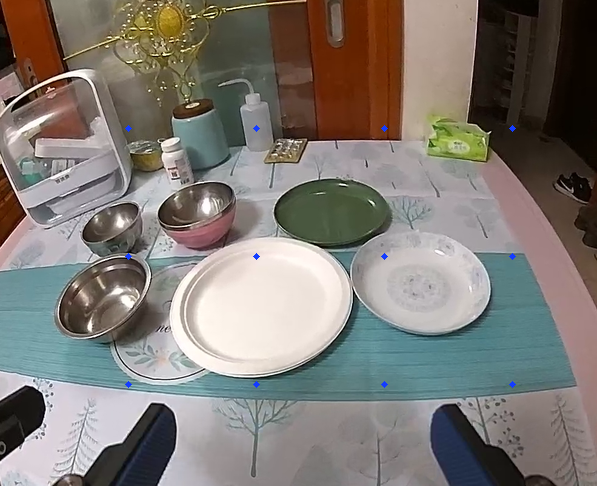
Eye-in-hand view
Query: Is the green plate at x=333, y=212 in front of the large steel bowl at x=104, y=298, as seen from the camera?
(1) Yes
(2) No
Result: 2
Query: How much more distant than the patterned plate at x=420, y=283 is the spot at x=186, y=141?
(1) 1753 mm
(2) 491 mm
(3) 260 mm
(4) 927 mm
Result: 3
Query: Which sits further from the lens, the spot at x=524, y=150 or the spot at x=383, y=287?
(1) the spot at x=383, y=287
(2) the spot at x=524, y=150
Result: 2
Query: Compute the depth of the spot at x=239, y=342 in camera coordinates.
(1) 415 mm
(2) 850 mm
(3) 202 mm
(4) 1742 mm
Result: 1
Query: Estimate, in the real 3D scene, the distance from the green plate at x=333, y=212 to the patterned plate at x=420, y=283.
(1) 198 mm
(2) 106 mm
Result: 1
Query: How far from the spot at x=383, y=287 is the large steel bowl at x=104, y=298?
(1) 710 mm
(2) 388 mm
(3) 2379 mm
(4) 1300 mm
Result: 2
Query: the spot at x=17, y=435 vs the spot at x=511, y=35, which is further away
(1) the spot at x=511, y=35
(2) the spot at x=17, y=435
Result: 1
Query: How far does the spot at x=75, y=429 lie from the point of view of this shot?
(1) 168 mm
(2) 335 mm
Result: 2
